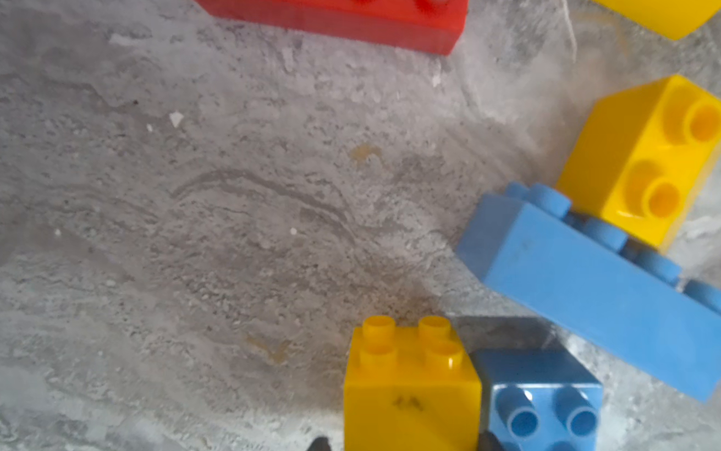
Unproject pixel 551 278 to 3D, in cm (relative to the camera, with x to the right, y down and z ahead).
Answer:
(4.3, 1.1, 7.7)

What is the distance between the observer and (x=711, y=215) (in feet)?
0.336

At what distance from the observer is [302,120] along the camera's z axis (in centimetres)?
10.7

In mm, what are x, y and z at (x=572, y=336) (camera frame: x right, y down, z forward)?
(68, 33, 110)

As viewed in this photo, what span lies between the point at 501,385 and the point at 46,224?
0.438ft

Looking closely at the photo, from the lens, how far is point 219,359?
11.8 cm

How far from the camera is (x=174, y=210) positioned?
113 mm

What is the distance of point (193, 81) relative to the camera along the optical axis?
0.353ft

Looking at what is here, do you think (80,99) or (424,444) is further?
(80,99)

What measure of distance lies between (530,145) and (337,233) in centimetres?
6.1

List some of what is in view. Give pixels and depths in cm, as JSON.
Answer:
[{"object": "yellow lego", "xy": [408, 448], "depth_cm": 8.4}, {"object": "blue lego", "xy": [548, 418], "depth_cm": 9.5}]

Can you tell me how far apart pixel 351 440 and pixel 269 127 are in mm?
79

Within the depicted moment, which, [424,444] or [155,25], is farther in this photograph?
[155,25]

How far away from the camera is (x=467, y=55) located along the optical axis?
102 millimetres

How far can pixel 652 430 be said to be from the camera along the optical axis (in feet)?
0.371

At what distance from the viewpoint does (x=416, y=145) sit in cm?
10.6

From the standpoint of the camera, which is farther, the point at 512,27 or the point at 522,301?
the point at 512,27
